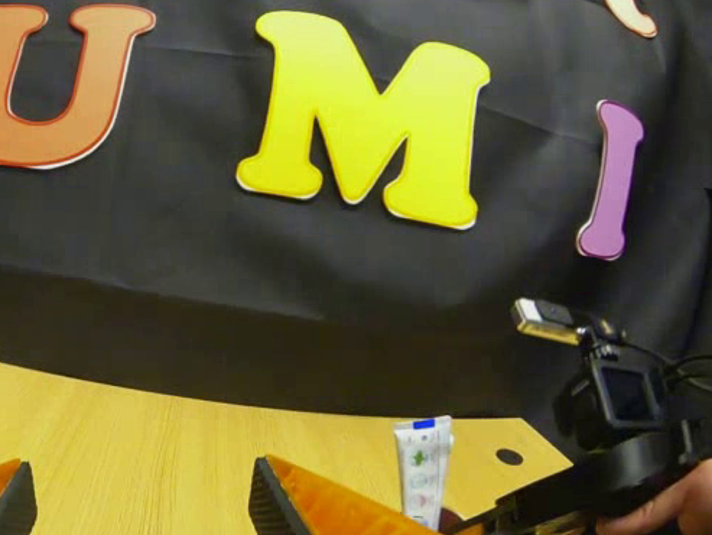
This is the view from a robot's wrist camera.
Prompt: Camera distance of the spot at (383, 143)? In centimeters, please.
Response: 62.7 centimeters

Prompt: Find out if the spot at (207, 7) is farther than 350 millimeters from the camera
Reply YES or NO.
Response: YES

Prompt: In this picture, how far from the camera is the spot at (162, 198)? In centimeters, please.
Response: 54.2 centimeters

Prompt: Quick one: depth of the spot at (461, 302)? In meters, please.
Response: 0.711 meters

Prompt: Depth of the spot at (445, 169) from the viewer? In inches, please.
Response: 26.0 inches

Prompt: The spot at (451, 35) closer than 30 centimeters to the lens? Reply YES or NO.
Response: NO

